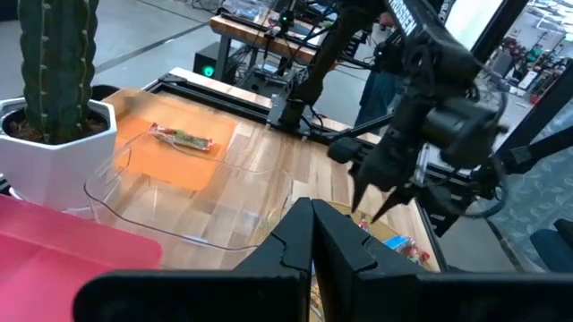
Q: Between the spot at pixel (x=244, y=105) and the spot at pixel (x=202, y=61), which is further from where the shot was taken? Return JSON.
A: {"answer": "spot at pixel (x=202, y=61)"}
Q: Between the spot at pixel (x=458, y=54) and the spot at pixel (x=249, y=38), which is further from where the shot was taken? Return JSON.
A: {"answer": "spot at pixel (x=249, y=38)"}
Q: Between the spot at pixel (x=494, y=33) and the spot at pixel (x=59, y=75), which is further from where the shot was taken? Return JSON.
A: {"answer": "spot at pixel (x=494, y=33)"}
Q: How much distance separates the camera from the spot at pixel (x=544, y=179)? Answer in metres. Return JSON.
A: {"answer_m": 2.180}
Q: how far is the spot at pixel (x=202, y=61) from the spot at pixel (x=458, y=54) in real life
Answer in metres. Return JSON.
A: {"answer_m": 2.265}
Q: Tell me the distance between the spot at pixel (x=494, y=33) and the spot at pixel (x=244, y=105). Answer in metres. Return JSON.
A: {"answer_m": 0.640}
